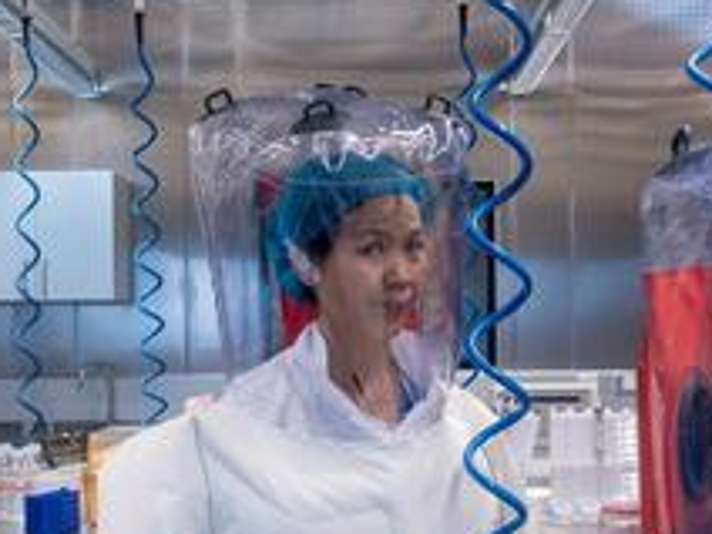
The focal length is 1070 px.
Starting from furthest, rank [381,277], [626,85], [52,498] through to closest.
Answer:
[626,85] → [52,498] → [381,277]

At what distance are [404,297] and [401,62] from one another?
3.49 metres

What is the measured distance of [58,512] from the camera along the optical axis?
2.37 m

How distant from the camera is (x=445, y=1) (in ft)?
15.5

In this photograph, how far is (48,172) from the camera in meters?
4.32

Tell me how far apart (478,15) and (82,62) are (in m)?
1.73

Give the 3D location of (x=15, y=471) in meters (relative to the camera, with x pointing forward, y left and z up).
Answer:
(2.88, 0.89, -0.54)

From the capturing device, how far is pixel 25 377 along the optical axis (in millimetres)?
4818

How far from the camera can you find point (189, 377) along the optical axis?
4745mm

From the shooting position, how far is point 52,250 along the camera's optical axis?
14.0 feet

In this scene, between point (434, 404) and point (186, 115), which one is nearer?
point (434, 404)

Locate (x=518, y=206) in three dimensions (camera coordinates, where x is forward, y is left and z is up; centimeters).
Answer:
(473, -74, 27)

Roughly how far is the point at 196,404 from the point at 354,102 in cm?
47

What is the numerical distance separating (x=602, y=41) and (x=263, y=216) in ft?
11.9

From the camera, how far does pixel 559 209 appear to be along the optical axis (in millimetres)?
4765

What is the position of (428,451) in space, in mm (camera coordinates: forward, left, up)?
(1382, -97, -240)

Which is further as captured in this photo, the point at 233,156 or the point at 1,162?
the point at 1,162

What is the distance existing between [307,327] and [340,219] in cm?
18

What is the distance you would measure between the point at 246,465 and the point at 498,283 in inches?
93.9

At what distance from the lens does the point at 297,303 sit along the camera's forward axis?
1502mm

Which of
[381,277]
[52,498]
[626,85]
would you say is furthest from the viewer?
[626,85]

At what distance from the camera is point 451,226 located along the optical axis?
1.46 meters

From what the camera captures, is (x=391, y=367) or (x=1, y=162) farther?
(x=1, y=162)
